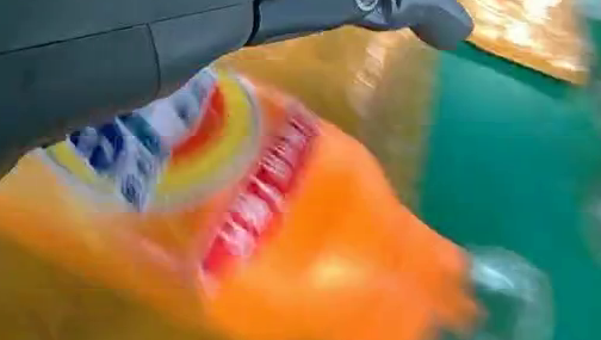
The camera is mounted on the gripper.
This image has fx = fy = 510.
Q1. Distance from camera to pixel <575, 35> minus distance to pixel <74, 315>: what is it? Report lengths in cm. Roughly is fine. Leave out the unit.
A1. 14

Q2. Say the depth of pixel <423, 105>. Report lengths in cm. Roughly is fine. Leave out the unit.
A2. 24

Q3. Any idea how far pixel <575, 35> is from pixel <376, 119>? Report lengths in cm. Roughly is fine. Leave out the unit.
A3. 16

Q4. How far back from pixel <376, 119> is pixel <570, 80> along the optical axis? Report lengths in cm. Roughly is fine. Leave out the unit.
A4. 5

Q5. Tell me the distance from the viewpoint to pixel <431, 105>. Report lengths in cm. Roughly is fine. Leave out the unit.
A5. 24

Q6. I need to know if pixel <365, 103> is closer than 9 centimeters to the camera. (Y/N)
A6. N.

